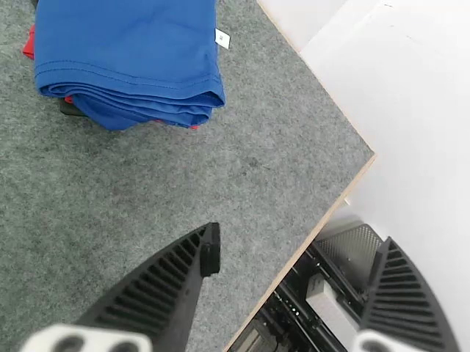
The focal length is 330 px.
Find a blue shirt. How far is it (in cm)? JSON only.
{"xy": [125, 51], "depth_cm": 26.9}
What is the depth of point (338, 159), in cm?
44.2
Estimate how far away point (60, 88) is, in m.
0.245
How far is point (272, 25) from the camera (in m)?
0.481
